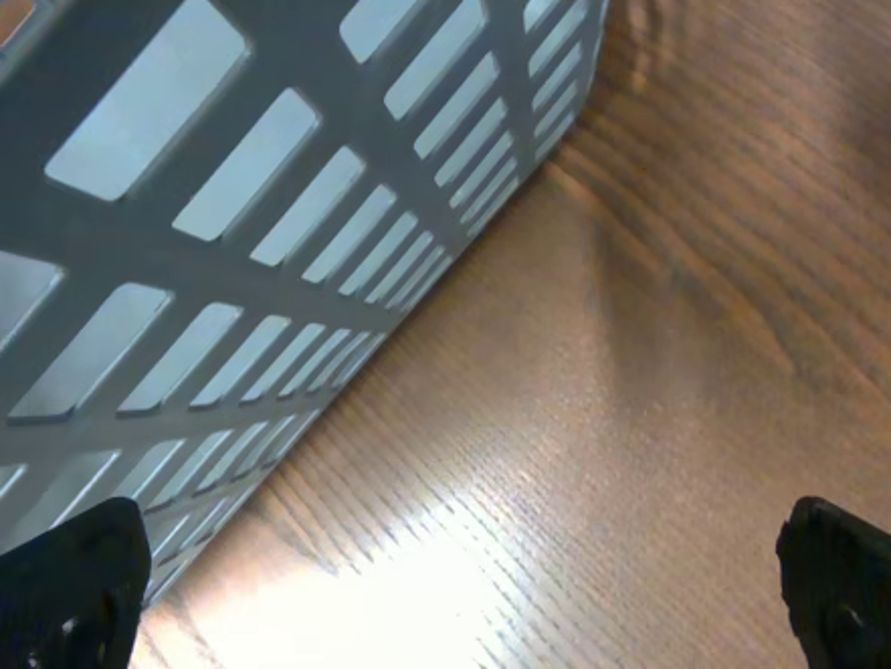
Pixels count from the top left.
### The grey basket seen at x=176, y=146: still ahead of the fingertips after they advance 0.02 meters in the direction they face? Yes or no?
No.

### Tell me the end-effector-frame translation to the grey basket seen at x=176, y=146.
Left 1.3 inches; up 2.2 inches; forward 0.4 inches.

